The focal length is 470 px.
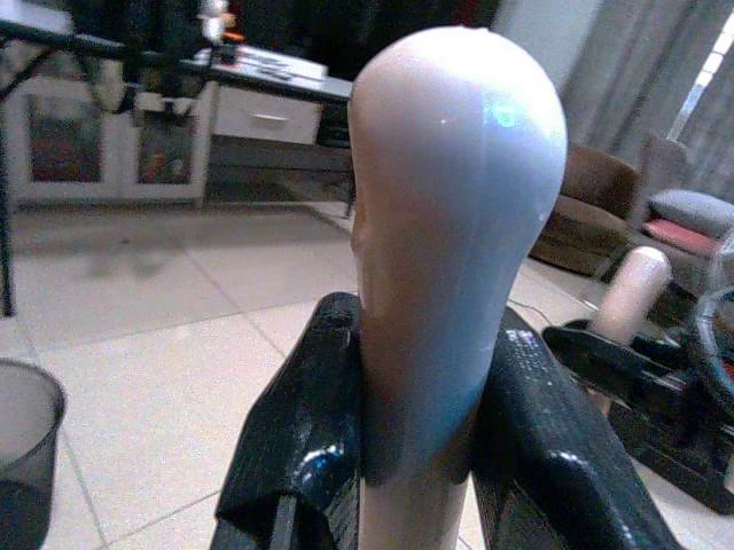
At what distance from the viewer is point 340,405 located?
6.1cm

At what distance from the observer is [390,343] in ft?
0.207

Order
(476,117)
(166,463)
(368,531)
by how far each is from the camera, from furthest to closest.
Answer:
1. (166,463)
2. (368,531)
3. (476,117)

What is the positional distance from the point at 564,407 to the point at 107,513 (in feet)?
3.024

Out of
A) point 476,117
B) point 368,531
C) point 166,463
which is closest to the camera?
point 476,117

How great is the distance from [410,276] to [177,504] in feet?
2.994

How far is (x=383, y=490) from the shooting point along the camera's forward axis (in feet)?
0.254

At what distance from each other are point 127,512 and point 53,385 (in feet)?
0.853

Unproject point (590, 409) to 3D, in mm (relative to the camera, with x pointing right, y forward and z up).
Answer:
(29, 62, -18)

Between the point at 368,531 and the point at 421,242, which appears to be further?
the point at 368,531

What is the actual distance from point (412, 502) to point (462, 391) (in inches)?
1.00

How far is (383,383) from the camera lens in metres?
0.066

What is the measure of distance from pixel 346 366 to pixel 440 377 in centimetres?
1.3

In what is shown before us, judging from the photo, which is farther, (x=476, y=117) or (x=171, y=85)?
(x=171, y=85)

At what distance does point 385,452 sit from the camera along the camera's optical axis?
0.237 feet

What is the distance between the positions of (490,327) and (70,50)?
44.58 inches

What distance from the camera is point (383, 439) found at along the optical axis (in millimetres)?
71

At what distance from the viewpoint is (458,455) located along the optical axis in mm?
72

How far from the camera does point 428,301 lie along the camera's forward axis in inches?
2.31

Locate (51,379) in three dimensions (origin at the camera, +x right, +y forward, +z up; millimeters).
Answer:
(-467, 680, -154)

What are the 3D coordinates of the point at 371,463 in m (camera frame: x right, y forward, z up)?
(0.000, 0.075, -0.030)

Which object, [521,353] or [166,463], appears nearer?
[521,353]

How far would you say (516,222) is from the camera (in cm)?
5.8
